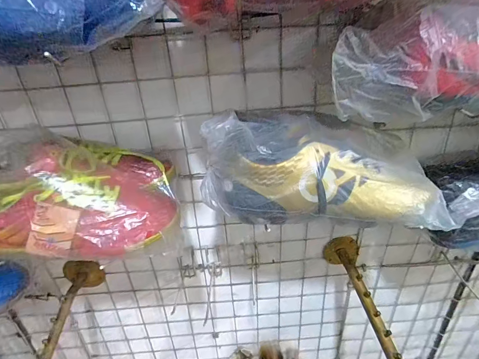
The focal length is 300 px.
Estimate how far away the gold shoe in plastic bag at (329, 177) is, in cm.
33.8
